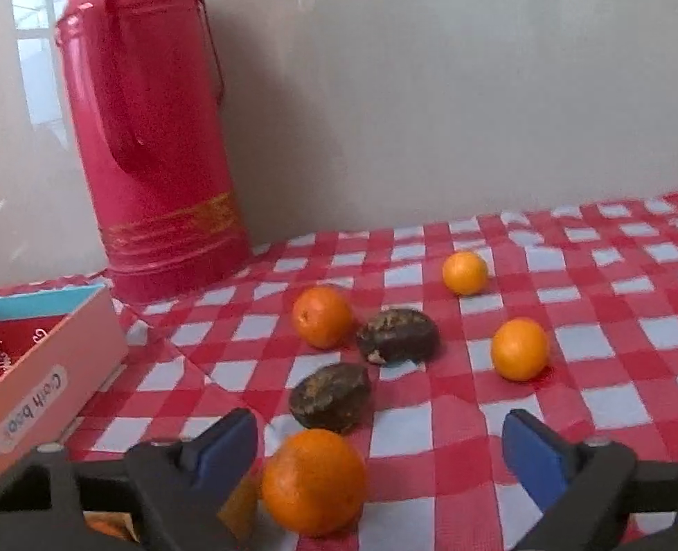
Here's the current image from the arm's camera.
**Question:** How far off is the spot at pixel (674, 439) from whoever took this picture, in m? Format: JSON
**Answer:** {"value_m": 0.185}

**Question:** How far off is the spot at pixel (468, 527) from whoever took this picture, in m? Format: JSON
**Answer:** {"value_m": 0.172}

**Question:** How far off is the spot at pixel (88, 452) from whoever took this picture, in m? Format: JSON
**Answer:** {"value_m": 0.263}

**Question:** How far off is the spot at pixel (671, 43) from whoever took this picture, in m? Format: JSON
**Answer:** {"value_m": 0.436}

